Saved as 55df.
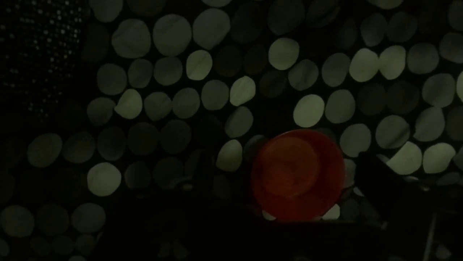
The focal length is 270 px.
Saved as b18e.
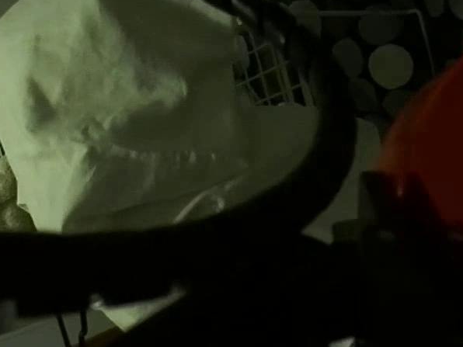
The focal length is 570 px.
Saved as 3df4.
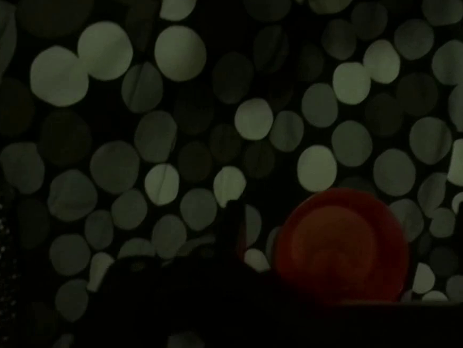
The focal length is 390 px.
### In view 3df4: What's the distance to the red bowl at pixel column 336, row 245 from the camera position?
From where the picture was taken, the red bowl at pixel column 336, row 245 is about 0.378 metres away.

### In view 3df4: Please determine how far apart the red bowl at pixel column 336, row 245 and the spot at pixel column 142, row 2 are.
The real-world distance between the red bowl at pixel column 336, row 245 and the spot at pixel column 142, row 2 is approximately 0.319 metres.

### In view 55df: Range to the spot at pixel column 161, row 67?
The z-distance from the camera to the spot at pixel column 161, row 67 is 0.358 metres.

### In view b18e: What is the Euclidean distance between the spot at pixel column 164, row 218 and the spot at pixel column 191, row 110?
The distance from the spot at pixel column 164, row 218 to the spot at pixel column 191, row 110 is 0.081 metres.

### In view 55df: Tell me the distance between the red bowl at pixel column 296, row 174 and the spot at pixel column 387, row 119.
The real-world distance between the red bowl at pixel column 296, row 174 and the spot at pixel column 387, row 119 is approximately 0.140 metres.

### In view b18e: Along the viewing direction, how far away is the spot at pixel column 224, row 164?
The picture puts the spot at pixel column 224, row 164 at a depth of 0.423 metres.

